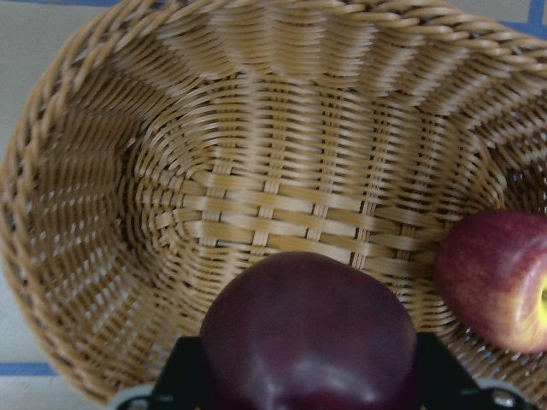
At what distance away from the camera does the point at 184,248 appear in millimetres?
253

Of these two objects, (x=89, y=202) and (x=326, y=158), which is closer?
(x=89, y=202)

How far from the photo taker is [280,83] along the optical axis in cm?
24.3

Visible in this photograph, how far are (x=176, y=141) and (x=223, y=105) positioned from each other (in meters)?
0.036

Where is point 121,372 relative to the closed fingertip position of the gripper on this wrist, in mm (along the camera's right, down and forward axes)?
(-95, 34, 55)

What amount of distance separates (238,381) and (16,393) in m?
0.233

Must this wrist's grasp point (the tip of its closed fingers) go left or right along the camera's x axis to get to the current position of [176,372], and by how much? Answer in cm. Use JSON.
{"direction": "left", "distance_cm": 4.2}

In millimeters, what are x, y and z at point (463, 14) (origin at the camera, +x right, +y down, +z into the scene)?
(89, -91, 187)

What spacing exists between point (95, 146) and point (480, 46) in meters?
0.205

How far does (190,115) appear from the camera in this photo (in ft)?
0.795

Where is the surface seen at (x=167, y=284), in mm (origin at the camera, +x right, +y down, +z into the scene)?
(-70, 52, 260)

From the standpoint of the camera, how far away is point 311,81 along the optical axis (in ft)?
0.804

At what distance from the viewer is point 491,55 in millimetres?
196

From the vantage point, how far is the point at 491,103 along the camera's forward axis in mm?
234

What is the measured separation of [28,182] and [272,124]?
0.134m

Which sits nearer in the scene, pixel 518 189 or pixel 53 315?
pixel 53 315

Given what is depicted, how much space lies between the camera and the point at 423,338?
0.467 ft

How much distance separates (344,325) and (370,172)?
0.483 feet

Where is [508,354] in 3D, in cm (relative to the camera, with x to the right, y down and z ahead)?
(15.5, 9.9, 26.3)

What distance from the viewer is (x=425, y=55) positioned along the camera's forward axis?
0.209 meters

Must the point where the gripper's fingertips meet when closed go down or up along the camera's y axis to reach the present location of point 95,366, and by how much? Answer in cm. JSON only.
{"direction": "down", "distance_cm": 2.7}

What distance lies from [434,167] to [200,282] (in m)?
0.172

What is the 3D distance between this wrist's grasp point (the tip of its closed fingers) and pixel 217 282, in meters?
0.112

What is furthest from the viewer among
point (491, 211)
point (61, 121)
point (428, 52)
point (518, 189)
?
point (518, 189)

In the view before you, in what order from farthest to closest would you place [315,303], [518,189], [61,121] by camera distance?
[518,189], [61,121], [315,303]

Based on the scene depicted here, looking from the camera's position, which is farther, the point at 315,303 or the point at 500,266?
the point at 500,266

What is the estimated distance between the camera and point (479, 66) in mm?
208
